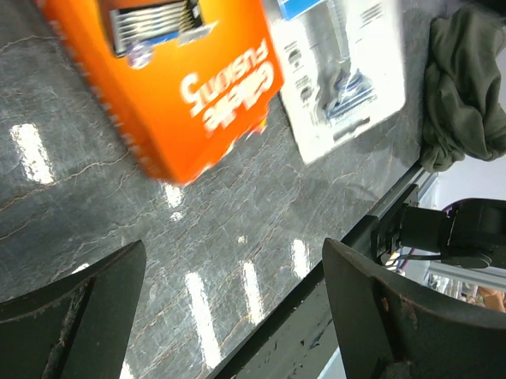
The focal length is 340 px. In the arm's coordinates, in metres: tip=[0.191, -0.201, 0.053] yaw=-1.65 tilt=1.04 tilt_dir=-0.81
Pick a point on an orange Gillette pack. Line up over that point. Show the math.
Orange Gillette pack: at (183, 73)
Going straight down, the gripper lands at: (166, 230)
Offset right in the image ≈ -0.005 m (measured in the arm's xy plane; from this camera angle, the point appears right of the landing spot)
Offset up in the image ≈ 0.077 m
Image right, in the arm's axes = (cos(yaw), sin(yaw)) = (cos(-1.65), sin(-1.65)) = (-0.079, -0.997)
Image up, in the arm's axes = (-sin(yaw), cos(yaw)) = (0.997, -0.079)
Move = offset right × image right + offset up × image up = -0.005 × (-0.079, -0.997) + 0.077 × (0.997, -0.079) = (0.077, -0.001) m
Goal = tip + move = (0.191, -0.201) + (0.077, -0.001) = (0.268, -0.202) m
Length of the move = √(0.077² + (-0.001)²) = 0.077 m
Lined up before the move (within 0.02 m)? 0.077 ≥ 0.02, so no
